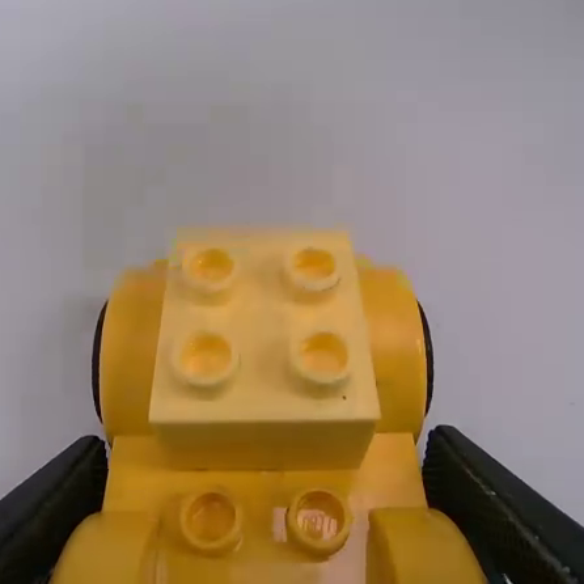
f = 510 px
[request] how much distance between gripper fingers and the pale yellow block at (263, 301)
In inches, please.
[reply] Looks like 1.3 inches.
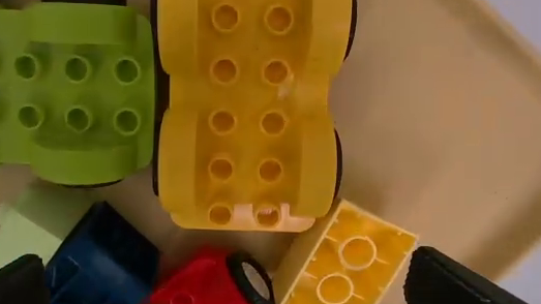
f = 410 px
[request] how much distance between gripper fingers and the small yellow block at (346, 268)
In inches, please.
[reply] Looks like 2.6 inches.
